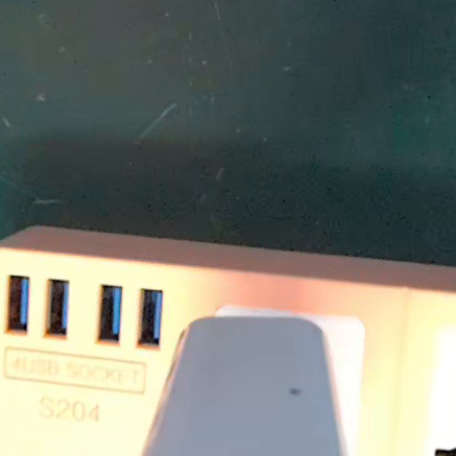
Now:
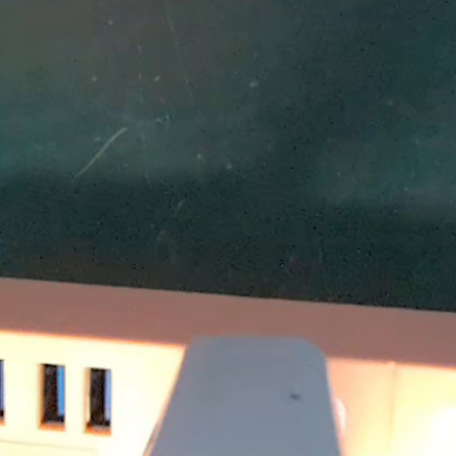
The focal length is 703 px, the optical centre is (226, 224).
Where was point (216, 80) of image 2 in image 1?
[255, 65]
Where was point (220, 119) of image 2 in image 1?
[258, 98]
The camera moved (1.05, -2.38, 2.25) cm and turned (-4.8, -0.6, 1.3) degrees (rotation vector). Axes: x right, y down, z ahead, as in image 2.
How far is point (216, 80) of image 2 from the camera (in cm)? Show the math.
Same point in image 1: (255, 65)
Lens distortion: small, but non-square pixels can throw off triangulation
Depth: about 15.4 cm
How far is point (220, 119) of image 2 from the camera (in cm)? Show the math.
Same point in image 1: (258, 98)
Lens distortion: small, but non-square pixels can throw off triangulation
Depth: about 15.6 cm
